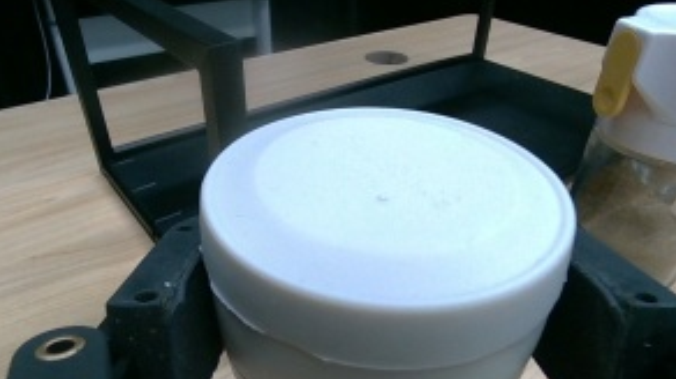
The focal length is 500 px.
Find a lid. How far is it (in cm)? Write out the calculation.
Location: (390, 220)
Endpoints: (202, 238), (572, 238)
Span in pixels = 572 - 202 = 370 px
Physical span ≈ 4.7 cm
Distance = focal length · physical span / span in pixels = 500 · 4.7 / 370 = 6.4 cm
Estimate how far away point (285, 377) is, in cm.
6.4
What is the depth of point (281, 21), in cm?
211.4
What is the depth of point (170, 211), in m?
0.287
